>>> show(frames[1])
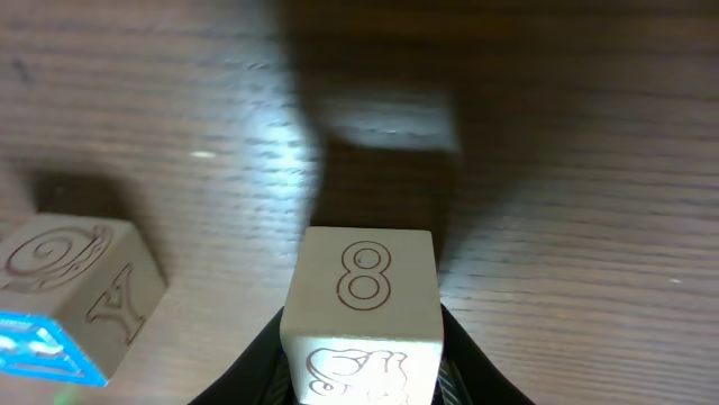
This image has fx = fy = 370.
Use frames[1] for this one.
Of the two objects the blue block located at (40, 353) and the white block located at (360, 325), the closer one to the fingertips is the white block.
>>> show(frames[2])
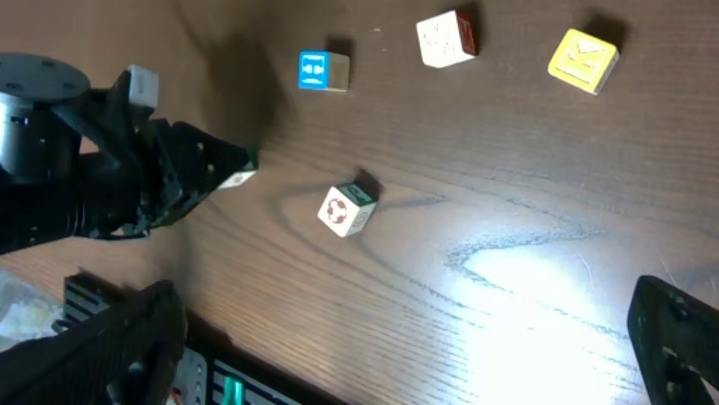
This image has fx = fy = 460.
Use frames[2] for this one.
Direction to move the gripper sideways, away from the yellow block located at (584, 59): left.
